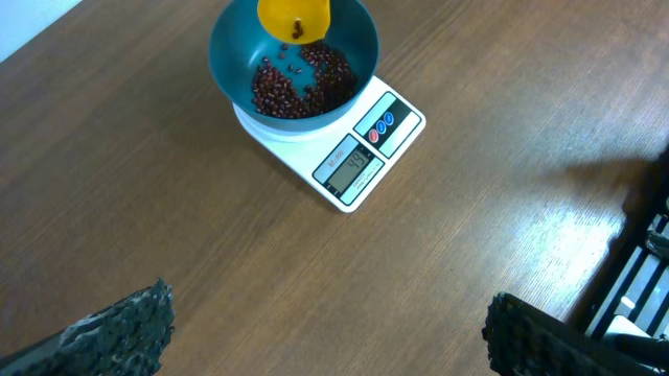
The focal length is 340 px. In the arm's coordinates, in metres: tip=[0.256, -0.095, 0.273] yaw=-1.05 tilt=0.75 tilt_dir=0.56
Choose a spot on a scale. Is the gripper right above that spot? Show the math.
Scale: at (342, 156)
Going straight down, the gripper lands at: (341, 295)
Offset right in the picture ~ 0.000 m
Offset up in the picture ~ 0.153 m
Picture right, in the arm's axes = (cos(yaw), sin(yaw)) = (cos(-1.05), sin(-1.05)) = (0.498, -0.867)
Picture up, in the arm's axes = (-sin(yaw), cos(yaw)) = (0.867, 0.498)
Move = offset right * picture right + offset up * picture up = 0.000 * (0.498, -0.867) + 0.153 * (0.867, 0.498) = (0.133, 0.076) m
Target = tip + move = (0.256, -0.095) + (0.133, 0.076) = (0.389, -0.019) m
Length of the move = sqrt(0.133**2 + 0.076**2) = 0.153 m
Lined up (within 0.02 m)? 0.153 >= 0.02, so no
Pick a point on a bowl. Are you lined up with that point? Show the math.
Bowl: at (240, 42)
Going straight down, the gripper lands at: (341, 295)
Offset right in the picture ~ -0.113 m
Offset up in the picture ~ 0.268 m
Picture right, in the arm's axes = (cos(yaw), sin(yaw)) = (cos(-1.05), sin(-1.05)) = (0.498, -0.867)
Picture up, in the arm's axes = (-sin(yaw), cos(yaw)) = (0.867, 0.498)
Move = offset right * picture right + offset up * picture up = -0.113 * (0.498, -0.867) + 0.268 * (0.867, 0.498) = (0.176, 0.231) m
Target = tip + move = (0.256, -0.095) + (0.176, 0.231) = (0.432, 0.136) m
Length of the move = sqrt(0.176**2 + 0.231**2) = 0.290 m
Lined up (within 0.02 m)? 0.290 >= 0.02, so no
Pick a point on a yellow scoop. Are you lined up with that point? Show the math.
Yellow scoop: at (294, 19)
Going straight down, the gripper lands at: (341, 295)
Offset right in the picture ~ -0.044 m
Offset up in the picture ~ 0.241 m
Picture right, in the arm's axes = (cos(yaw), sin(yaw)) = (cos(-1.05), sin(-1.05)) = (0.498, -0.867)
Picture up, in the arm's axes = (-sin(yaw), cos(yaw)) = (0.867, 0.498)
Move = offset right * picture right + offset up * picture up = -0.044 * (0.498, -0.867) + 0.241 * (0.867, 0.498) = (0.187, 0.158) m
Target = tip + move = (0.256, -0.095) + (0.187, 0.158) = (0.443, 0.063) m
Length of the move = sqrt(0.187**2 + 0.158**2) = 0.245 m
Lined up (within 0.02 m)? 0.245 >= 0.02, so no
